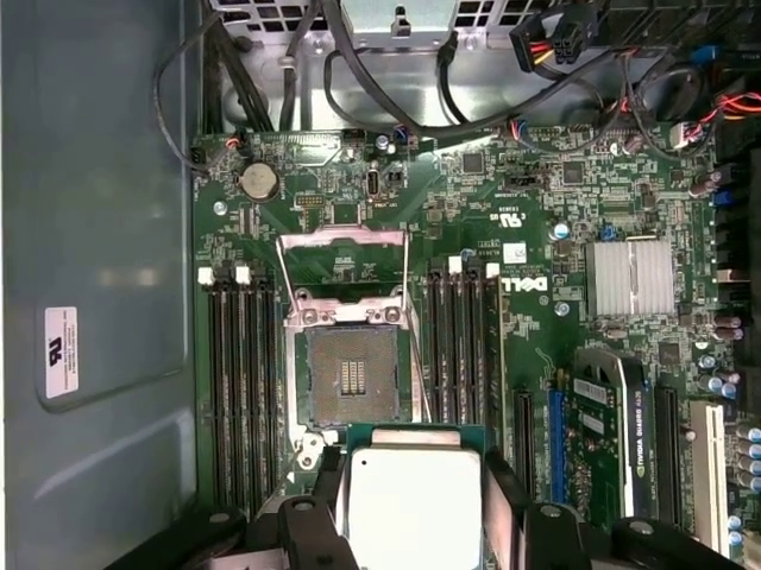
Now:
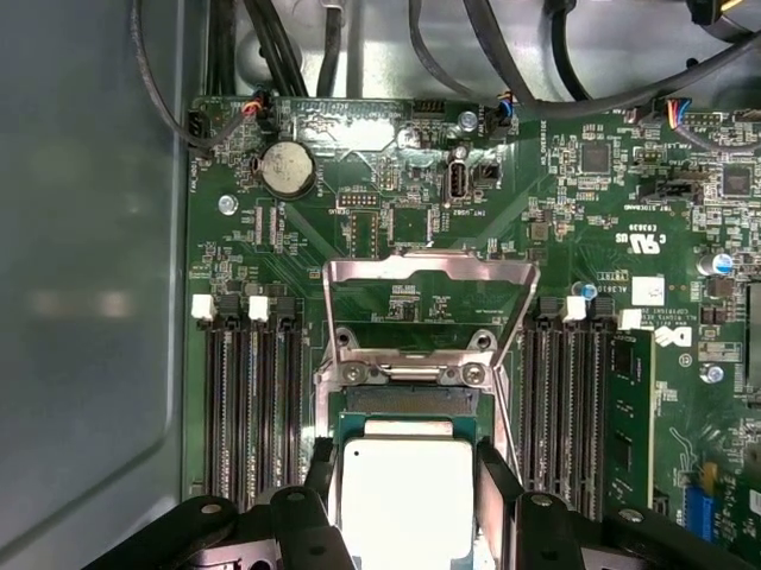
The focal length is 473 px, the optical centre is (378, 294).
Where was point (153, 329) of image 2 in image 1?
[173, 292]
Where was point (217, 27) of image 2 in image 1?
[207, 86]
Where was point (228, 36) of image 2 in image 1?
[217, 91]
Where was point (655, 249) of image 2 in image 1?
[518, 224]
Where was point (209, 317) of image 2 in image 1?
[210, 283]
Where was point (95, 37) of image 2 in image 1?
[134, 109]
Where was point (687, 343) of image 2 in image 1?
[544, 288]
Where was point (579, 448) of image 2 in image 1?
[469, 364]
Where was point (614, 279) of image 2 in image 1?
[490, 246]
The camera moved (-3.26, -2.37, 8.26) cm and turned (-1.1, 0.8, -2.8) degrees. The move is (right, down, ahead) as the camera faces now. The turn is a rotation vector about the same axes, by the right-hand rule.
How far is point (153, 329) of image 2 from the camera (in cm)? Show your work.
Same point in image 1: (173, 292)
Lens distortion: small
Without the rotation = (173, 292) rotated by (1.1, -0.8, 2.8) degrees = (166, 273)
Disparity in y = 273 - 329 = -56 px
Pixels from centre = 273 - 294 = -21 px
Depth = (focal length · move down - pixels from centre · move ahead) / disparity = (473 · (-2.37) - (-21) · 8.26) / (-56) = (-1121.01 - (-173.46)) / (-56) = -947.55 / (-56) = 16.9 cm
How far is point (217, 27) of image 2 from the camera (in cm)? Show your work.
Same point in image 1: (207, 86)
Lens distortion: small
Without the rotation = (207, 86) rotated by (1.1, -0.8, 2.8) degrees = (209, 66)
Disparity in y = 66 - 27 = 39 px
Pixels from centre = 66 - 294 = -228 px
Depth = (focal length · move down - pixels from centre · move ahead) / disparity = (473 · (-2.37) - (-228) · 8.26) / 39 = (-1121.01 - (-1883.28)) / 39 = 762.27 / 39 = 19.5 cm
